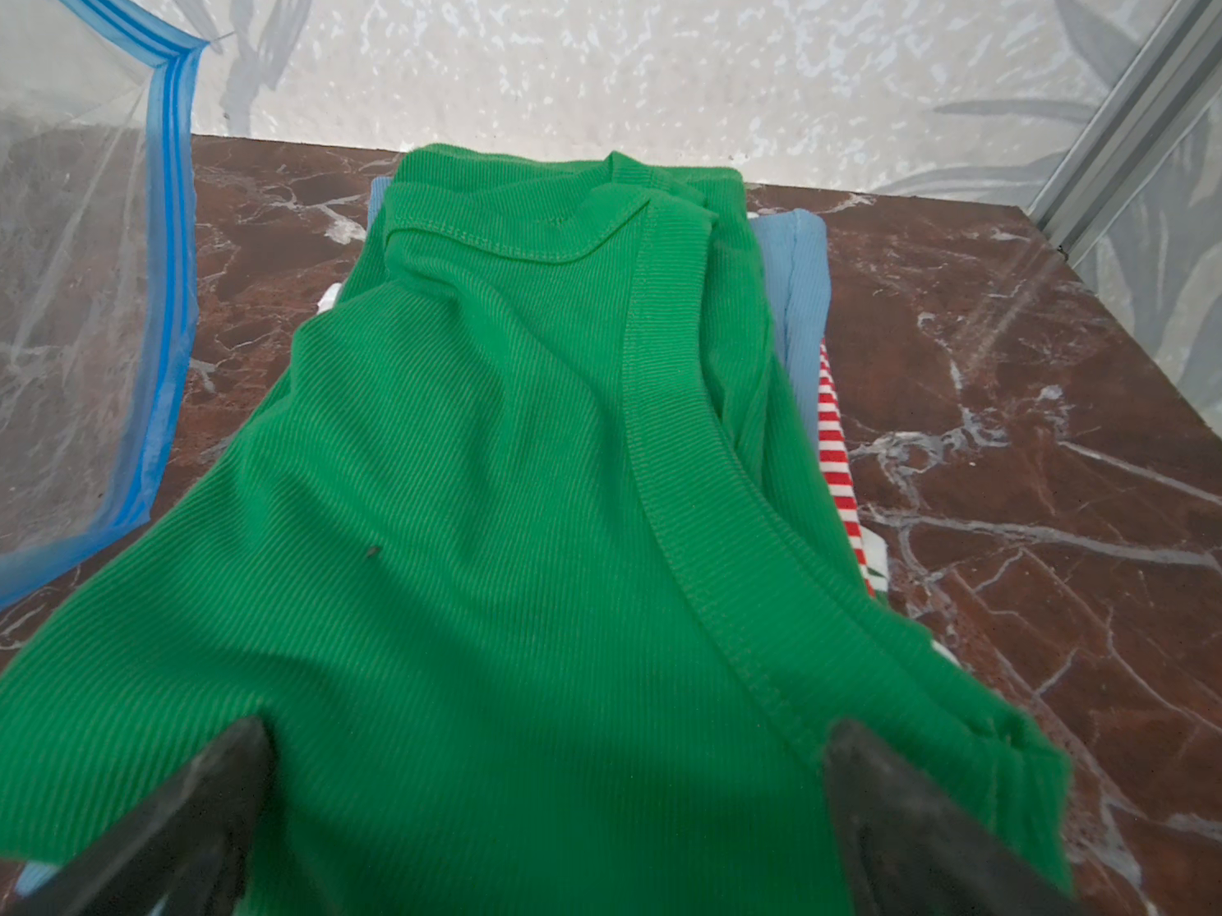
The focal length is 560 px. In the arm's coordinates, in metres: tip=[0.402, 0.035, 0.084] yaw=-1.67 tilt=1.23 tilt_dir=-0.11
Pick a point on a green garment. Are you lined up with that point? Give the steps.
Green garment: pixel (504, 564)
Where the gripper would land, going straight down: (531, 834)
Error right in the picture ~ -0.008 m
Error up in the picture ~ 0.041 m
Picture right, in the arm's axes = (cos(yaw), sin(yaw)) = (cos(-1.67), sin(-1.67)) = (-0.099, -0.995)
Picture up, in the arm's axes = (-sin(yaw), cos(yaw)) = (0.995, -0.099)
Move = error right * picture right + error up * picture up = -0.008 * (-0.099, -0.995) + 0.041 * (0.995, -0.099) = (0.042, 0.004) m
Goal = tip + move = (0.402, 0.035) + (0.042, 0.004) = (0.444, 0.039) m
Length of the move = sqrt(0.042**2 + 0.004**2) = 0.042 m
Lined up (within 0.02 m)? 0.042 >= 0.02, so no
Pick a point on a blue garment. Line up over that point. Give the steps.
Blue garment: pixel (790, 236)
Where the gripper would land, going straight down: (531, 834)
Error right in the picture ~ 0.109 m
Error up in the picture ~ 0.198 m
Picture right, in the arm's axes = (cos(yaw), sin(yaw)) = (cos(-1.67), sin(-1.67)) = (-0.099, -0.995)
Picture up, in the arm's axes = (-sin(yaw), cos(yaw)) = (0.995, -0.099)
Move = error right * picture right + error up * picture up = 0.109 * (-0.099, -0.995) + 0.198 * (0.995, -0.099) = (0.186, -0.128) m
Goal = tip + move = (0.402, 0.035) + (0.186, -0.128) = (0.588, -0.093) m
Length of the move = sqrt(0.186**2 + (-0.128)**2) = 0.226 m
Lined up to begin with (within 0.02 m)? 0.226 >= 0.02, so no
